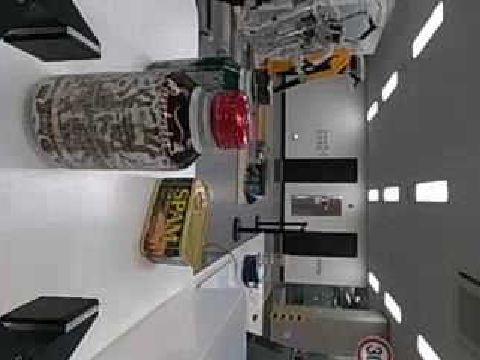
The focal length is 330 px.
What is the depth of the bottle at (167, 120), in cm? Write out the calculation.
True size ≈ 13.2 cm
Edge pixels: (32, 120), (249, 120)
Apparent size = 249 − 32 = 217 px
Distance = focal length × true size ÷ apparent size = 330 × 13.2 ÷ 217 = 20.1 cm
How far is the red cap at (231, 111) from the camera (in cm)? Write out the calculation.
True size ≈ 3.5 cm
Edge pixels: (231, 92), (231, 147)
Apparent size = 147 − 92 = 55 px
Distance = focal length × true size ÷ apparent size = 330 × 3.5 ÷ 55 = 21.0 cm
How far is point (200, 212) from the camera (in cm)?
37.8
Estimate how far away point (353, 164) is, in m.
7.161
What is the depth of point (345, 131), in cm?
709.4
